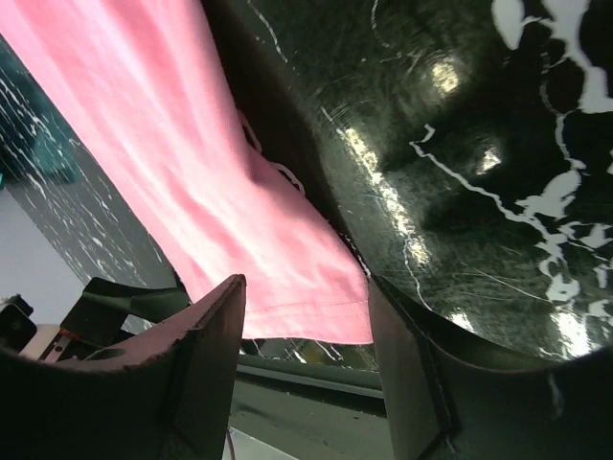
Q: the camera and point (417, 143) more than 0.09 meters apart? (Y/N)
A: Y
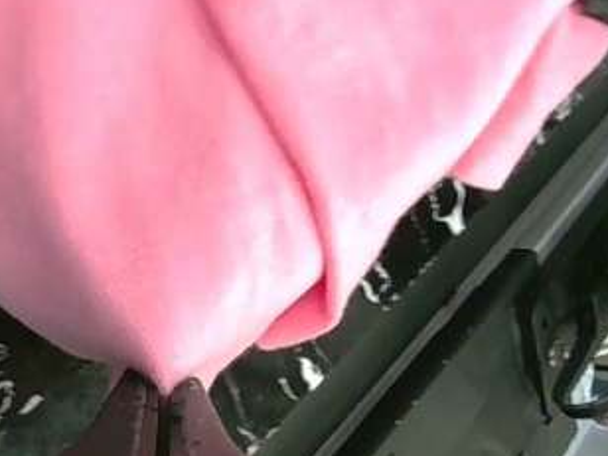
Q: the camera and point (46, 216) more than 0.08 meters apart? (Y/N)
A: Y
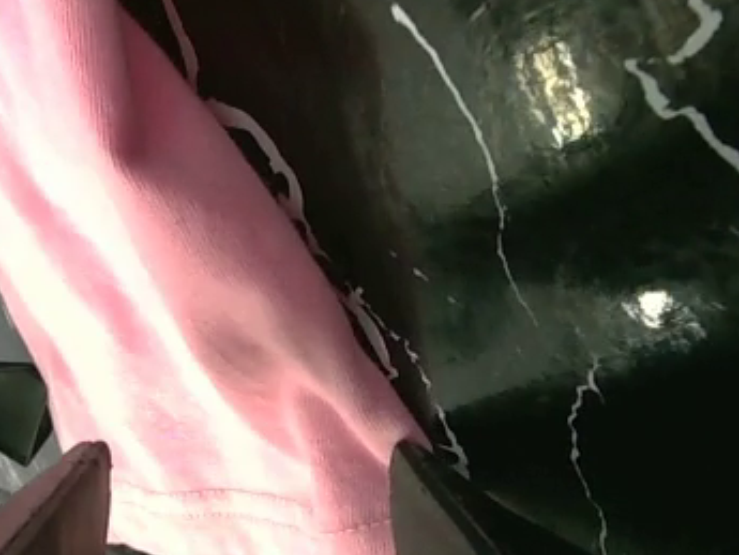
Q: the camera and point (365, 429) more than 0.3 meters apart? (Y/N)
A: N
